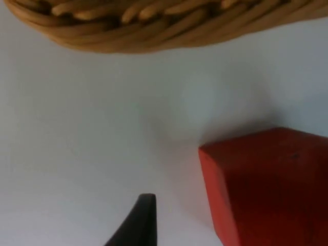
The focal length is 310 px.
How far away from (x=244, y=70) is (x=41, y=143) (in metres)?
0.11

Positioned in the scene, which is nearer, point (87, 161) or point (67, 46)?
point (67, 46)

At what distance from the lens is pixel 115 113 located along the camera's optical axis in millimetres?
164

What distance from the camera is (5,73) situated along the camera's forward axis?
0.15 m

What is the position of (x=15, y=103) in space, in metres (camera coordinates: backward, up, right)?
(-0.158, 0.013, -0.075)

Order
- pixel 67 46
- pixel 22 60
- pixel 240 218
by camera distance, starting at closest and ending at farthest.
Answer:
1. pixel 67 46
2. pixel 240 218
3. pixel 22 60

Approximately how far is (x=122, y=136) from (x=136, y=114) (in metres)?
0.01

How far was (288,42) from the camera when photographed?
0.17m

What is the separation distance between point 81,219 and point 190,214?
5.9 centimetres

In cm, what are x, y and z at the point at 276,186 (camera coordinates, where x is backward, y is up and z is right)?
(-12.2, -2.2, 4.3)

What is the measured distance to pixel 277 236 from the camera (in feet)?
0.40

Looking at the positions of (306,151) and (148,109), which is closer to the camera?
(306,151)

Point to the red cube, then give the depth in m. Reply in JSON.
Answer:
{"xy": [266, 190], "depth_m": 0.122}

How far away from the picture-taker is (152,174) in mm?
169

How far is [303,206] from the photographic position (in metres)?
0.12

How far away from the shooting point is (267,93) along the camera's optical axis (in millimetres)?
172

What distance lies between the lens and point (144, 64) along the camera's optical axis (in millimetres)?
163
